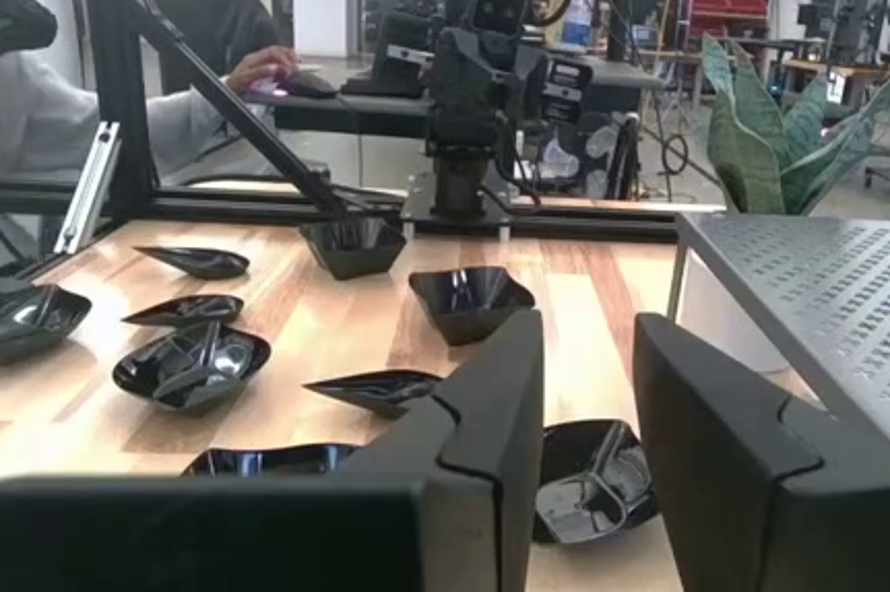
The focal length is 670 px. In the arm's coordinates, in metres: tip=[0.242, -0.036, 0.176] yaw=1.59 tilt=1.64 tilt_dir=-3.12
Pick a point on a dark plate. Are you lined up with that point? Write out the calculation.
Dark plate: pixel (595, 502)
Spot straight below the gripper: below the image
Offset right in the image ≈ 0.038 m
Offset up in the image ≈ 0.187 m
Image right, in the arm's axes = (cos(yaw), sin(yaw)) = (cos(1.59), sin(1.59)) = (-0.019, 1.000)
Image up, in the arm's axes = (-sin(yaw), cos(yaw)) = (-1.000, -0.019)
Move = offset right · image right + offset up · image up = 0.038 · (-0.019, 1.000) + 0.187 · (-1.000, -0.019) = (-0.188, 0.034) m
Target = tip + move = (0.242, -0.036) + (-0.188, 0.034) = (0.054, -0.002) m
Length of the move = √((-0.188)² + 0.034²) = 0.191 m
Lined up (within 0.02 m)? 0.191 ≥ 0.02, so no
